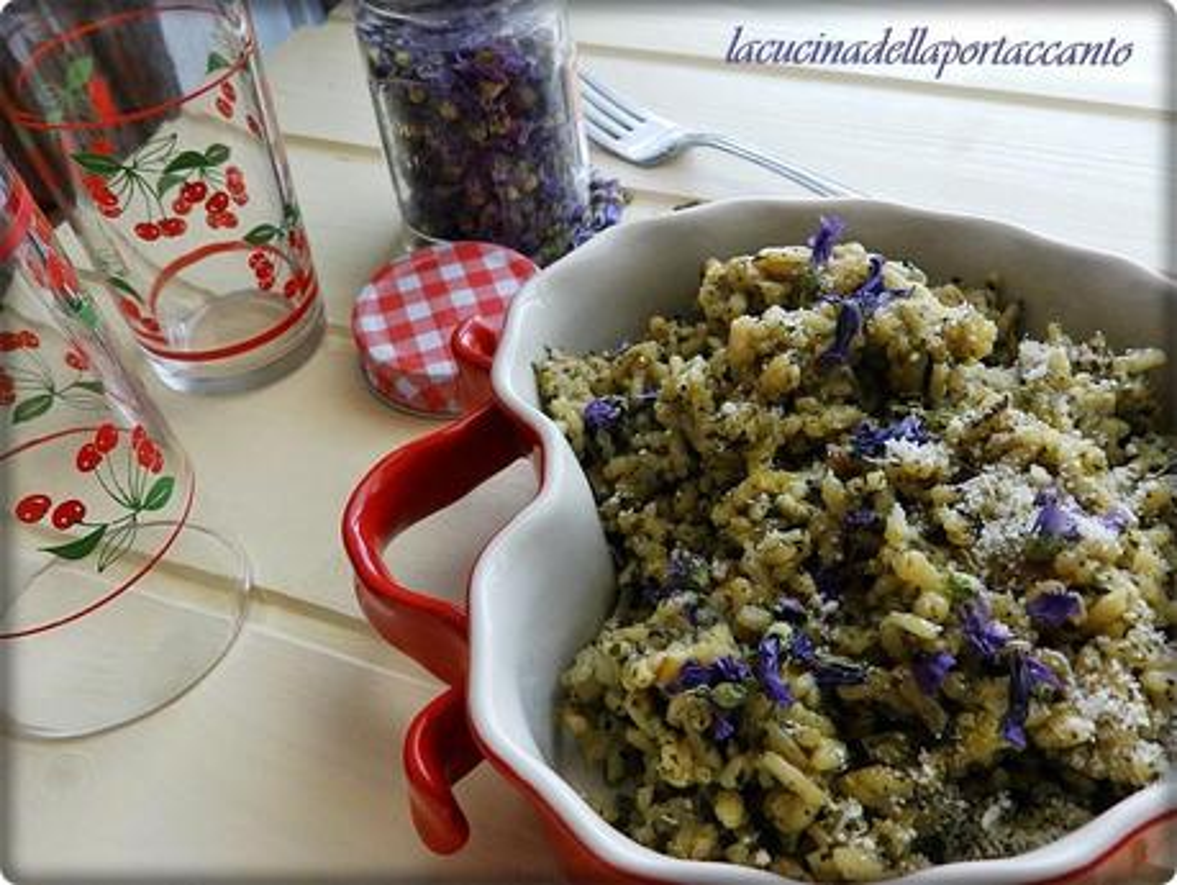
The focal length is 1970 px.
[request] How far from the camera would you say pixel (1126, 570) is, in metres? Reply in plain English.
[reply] It's roughly 0.532 m from the lens.
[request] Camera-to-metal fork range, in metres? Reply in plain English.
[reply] I'd estimate 0.781 m.
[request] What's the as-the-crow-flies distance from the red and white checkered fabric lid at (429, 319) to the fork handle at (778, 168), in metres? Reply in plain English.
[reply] The distance is about 0.153 m.
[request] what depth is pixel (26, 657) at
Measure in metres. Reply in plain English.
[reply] Roughly 0.641 m.
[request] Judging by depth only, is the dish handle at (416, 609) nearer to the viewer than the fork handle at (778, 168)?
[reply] Yep.
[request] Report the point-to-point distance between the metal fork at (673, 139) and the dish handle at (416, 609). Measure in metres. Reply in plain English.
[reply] The distance is about 0.295 m.
